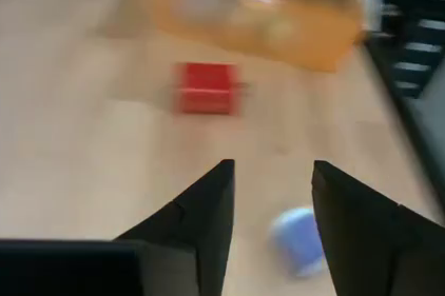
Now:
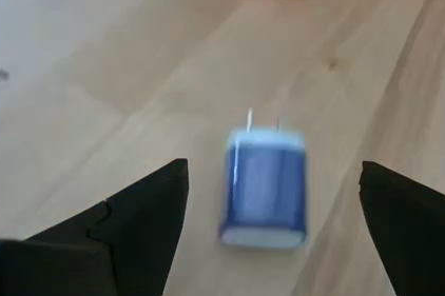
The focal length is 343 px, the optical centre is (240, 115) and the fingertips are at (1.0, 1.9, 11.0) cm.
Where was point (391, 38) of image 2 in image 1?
[300, 122]
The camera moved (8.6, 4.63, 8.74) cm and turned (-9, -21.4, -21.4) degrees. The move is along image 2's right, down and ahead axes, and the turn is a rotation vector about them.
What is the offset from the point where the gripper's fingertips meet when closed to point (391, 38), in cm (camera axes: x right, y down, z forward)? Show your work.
Match in image 1: (300, 122)
Lens distortion: small
Without the rotation = (300, 122) rotated by (9, 21.4, 21.4) degrees = (449, 117)
Disparity in y = 117 - 38 = 79 px
Pixels from centre = 117 - 115 = 2 px
Depth = (focal length · move down - pixels from centre · move ahead) / disparity = (343 · 4.63 - 2 · 8.74) / 79 = (1588.09 - 17.48) / 79 = 1570.61 / 79 = 19.9 cm
Right of the camera = (x - centre x) · depth / focal length = (391 - 240) · 19.9 / 343 = 8.8 cm
Down from the camera = (y - centre y) · depth / focal length = (38 - 115) · 19.9 / 343 = -4.5 cm
Offset = (right, down, depth) - fingertips = (8.8, -4.5, 19.9) - (1.0, 1.9, 11.0) = (7.8, -6.4, 8.9) cm
Between the fingers? no
